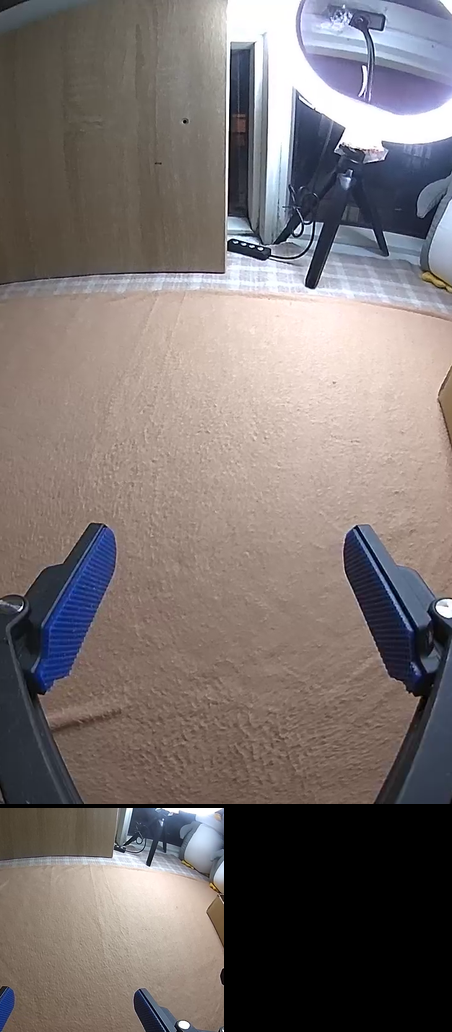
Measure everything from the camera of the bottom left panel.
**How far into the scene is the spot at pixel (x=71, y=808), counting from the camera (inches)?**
14.6

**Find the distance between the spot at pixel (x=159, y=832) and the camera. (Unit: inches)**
18.5

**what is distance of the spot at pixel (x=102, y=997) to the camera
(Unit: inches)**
8.8

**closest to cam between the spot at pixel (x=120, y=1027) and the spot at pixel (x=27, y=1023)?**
spot at pixel (x=27, y=1023)

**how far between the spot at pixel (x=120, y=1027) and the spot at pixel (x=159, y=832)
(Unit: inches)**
20.3

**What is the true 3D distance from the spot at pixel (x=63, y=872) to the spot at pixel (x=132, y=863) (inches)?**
8.4

